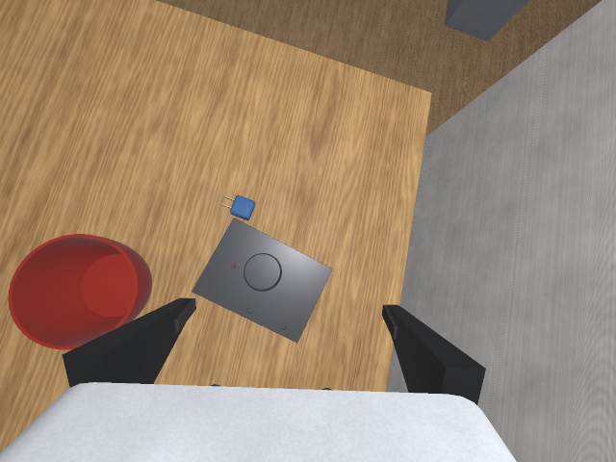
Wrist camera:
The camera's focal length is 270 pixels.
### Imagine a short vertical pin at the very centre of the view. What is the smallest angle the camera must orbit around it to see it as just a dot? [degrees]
12

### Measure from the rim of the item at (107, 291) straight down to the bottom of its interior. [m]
0.09

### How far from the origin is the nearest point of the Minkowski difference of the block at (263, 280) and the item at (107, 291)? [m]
0.05

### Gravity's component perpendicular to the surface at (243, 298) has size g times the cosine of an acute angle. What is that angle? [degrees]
0

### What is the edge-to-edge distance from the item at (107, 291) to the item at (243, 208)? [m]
0.13

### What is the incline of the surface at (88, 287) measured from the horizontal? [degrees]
0

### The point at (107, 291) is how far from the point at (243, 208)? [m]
0.22

